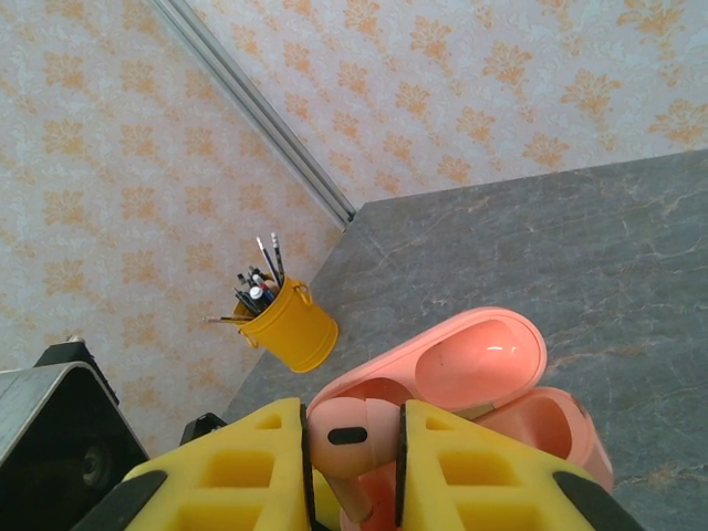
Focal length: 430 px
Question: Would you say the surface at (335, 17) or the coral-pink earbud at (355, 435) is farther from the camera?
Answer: The surface at (335, 17).

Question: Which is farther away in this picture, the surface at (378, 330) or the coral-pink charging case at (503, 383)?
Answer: The surface at (378, 330).

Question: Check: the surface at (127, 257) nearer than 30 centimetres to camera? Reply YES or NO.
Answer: NO.

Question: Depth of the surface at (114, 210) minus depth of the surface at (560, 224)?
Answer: About 12.9 centimetres.

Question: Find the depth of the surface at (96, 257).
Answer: About 60.8 centimetres.

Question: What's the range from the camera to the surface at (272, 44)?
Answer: About 64.6 centimetres.

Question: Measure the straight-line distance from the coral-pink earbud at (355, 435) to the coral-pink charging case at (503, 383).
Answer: About 3.8 centimetres.

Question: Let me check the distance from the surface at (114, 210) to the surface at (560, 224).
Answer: About 60.1 centimetres.

